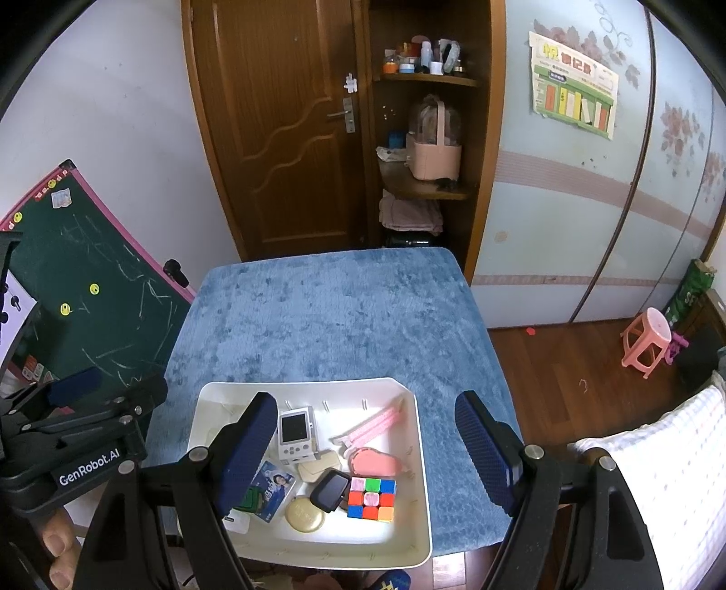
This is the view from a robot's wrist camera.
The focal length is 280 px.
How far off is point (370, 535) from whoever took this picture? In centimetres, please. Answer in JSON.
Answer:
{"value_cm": 29}
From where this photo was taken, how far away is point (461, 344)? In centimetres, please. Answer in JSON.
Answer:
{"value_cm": 49}
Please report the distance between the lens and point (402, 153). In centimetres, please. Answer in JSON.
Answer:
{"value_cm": 106}
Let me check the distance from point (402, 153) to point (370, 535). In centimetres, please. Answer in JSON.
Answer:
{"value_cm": 129}
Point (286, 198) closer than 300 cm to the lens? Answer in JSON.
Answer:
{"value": true}
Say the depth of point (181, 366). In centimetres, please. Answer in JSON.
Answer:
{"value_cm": 48}
